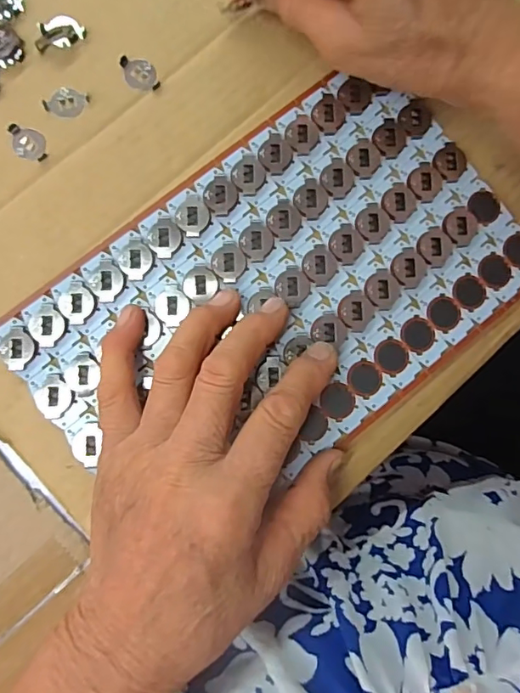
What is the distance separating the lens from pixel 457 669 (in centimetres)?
22.6

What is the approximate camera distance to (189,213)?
0.257 m

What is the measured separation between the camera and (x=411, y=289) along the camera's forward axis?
26.5 centimetres

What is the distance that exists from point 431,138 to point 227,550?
225 mm

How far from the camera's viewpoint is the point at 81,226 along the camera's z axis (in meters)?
0.261

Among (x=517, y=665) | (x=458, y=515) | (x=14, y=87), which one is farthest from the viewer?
(x=458, y=515)

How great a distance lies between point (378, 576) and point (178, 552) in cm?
12.1

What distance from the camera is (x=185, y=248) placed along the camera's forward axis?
0.260 metres

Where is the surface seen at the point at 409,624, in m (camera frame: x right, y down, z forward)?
(0.069, 0.127, 0.248)

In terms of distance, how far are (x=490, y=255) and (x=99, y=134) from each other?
0.710ft

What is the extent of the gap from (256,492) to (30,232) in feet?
0.564

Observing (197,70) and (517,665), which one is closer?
(517,665)

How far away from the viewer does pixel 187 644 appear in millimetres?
216

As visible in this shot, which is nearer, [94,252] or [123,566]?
[123,566]

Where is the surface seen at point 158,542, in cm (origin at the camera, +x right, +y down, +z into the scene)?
(-4.0, 7.7, 21.3)

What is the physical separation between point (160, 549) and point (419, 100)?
25.2cm

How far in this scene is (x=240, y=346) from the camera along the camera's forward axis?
0.744ft

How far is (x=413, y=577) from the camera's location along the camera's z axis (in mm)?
273

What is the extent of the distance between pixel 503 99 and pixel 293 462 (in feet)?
0.634

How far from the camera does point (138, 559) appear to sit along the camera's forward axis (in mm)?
218

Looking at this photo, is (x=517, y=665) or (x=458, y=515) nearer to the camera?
(x=517, y=665)

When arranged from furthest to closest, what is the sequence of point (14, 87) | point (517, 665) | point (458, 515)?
1. point (458, 515)
2. point (14, 87)
3. point (517, 665)

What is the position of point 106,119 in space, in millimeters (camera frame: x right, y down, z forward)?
(-81, -120, 261)
